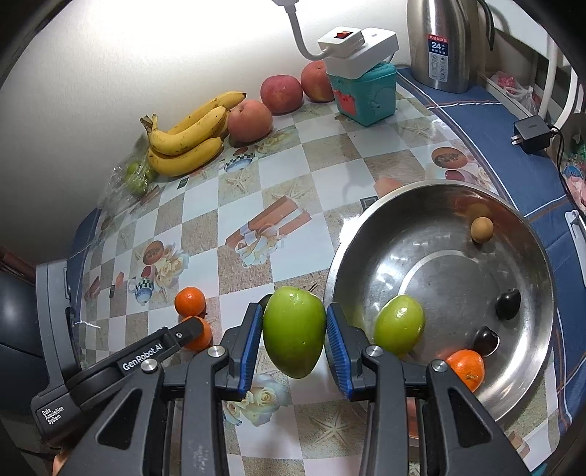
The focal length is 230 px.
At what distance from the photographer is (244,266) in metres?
0.246

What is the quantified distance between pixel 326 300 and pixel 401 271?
0.262ft

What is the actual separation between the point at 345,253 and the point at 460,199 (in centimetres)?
13.4

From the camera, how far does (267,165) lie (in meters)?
0.296

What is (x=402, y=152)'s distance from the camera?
23.9 cm

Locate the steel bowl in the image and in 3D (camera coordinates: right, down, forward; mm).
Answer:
(370,234), at (70, -16, 191)

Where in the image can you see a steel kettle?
(445, 44)

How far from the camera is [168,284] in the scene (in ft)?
0.900

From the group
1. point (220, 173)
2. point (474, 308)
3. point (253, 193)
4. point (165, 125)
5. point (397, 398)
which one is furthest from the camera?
point (165, 125)

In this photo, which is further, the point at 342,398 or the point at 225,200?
the point at 225,200

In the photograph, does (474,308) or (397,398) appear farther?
(474,308)

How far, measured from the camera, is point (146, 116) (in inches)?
12.33

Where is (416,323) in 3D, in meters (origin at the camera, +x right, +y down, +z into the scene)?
(0.091, 0.052, 0.140)

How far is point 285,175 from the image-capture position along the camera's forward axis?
0.277 m

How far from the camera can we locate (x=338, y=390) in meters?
0.166

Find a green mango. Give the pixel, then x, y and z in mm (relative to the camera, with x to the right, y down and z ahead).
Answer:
(294, 335), at (1, 42, 108)

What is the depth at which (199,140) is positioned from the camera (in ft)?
1.056

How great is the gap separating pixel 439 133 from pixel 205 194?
35.8cm

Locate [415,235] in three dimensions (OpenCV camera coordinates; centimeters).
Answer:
(12.2, -1.6, 19.7)

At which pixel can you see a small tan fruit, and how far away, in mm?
(481,229), 157 mm

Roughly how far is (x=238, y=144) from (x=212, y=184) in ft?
0.301

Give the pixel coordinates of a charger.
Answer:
[533,131]

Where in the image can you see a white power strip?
(365,54)
